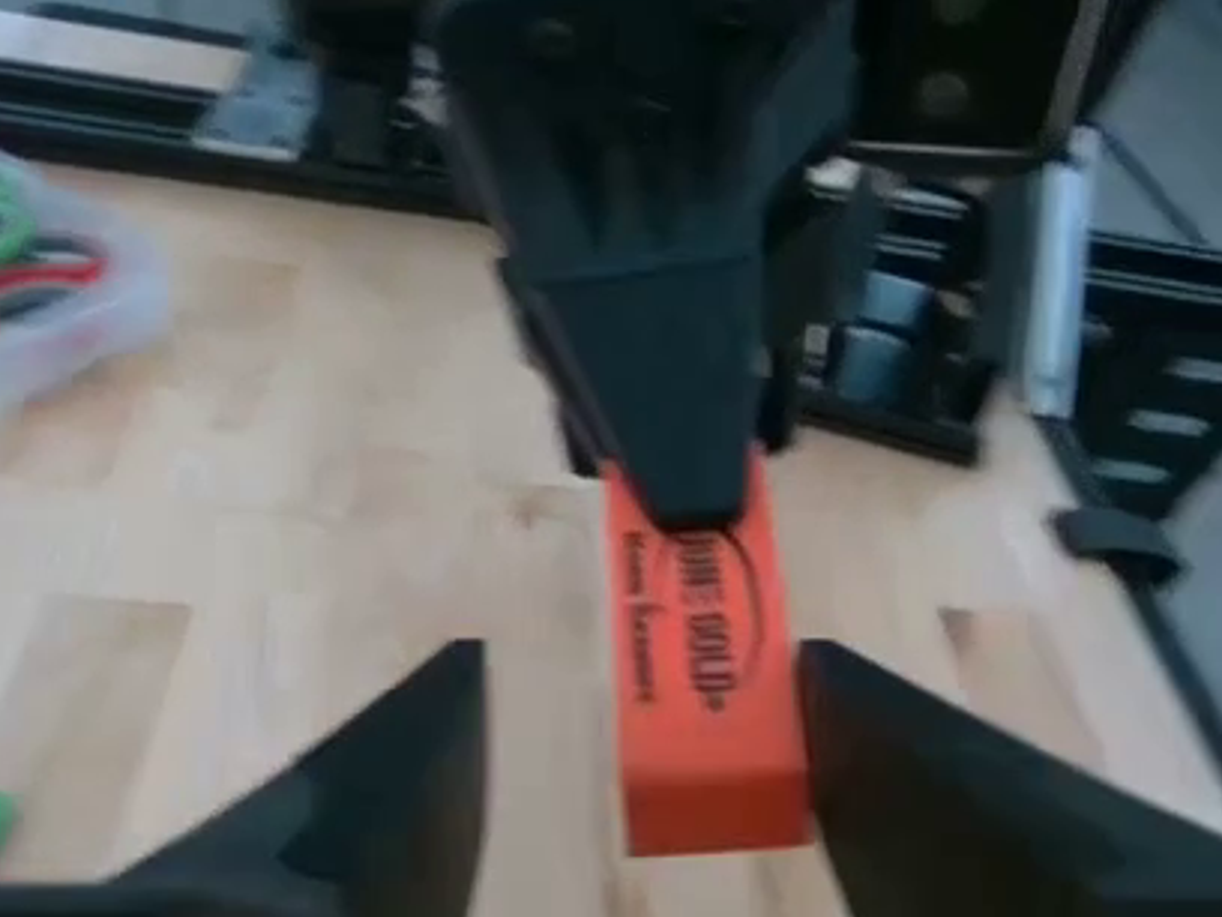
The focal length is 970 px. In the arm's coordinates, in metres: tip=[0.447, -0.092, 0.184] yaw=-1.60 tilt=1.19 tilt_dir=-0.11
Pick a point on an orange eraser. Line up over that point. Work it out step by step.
Orange eraser: at (702, 639)
Spot straight below the gripper: (648, 687)
Offset right in the image ≈ 0.006 m
Offset up in the image ≈ 0.005 m
Image right, in the arm's axes = (cos(yaw), sin(yaw)) = (cos(-1.60), sin(-1.60)) = (-0.029, -1.000)
Image up, in the arm's axes = (-sin(yaw), cos(yaw)) = (1.000, -0.029)
Move = offset right · image right + offset up · image up = 0.006 · (-0.029, -1.000) + 0.005 · (1.000, -0.029) = (0.005, -0.006) m
Goal = tip + move = (0.447, -0.092) + (0.005, -0.006) = (0.452, -0.098) m
Length of the move = √(0.005² + (-0.006)²) = 0.008 m
Already lined up (within 0.02 m)? 0.008 < 0.02, so yes
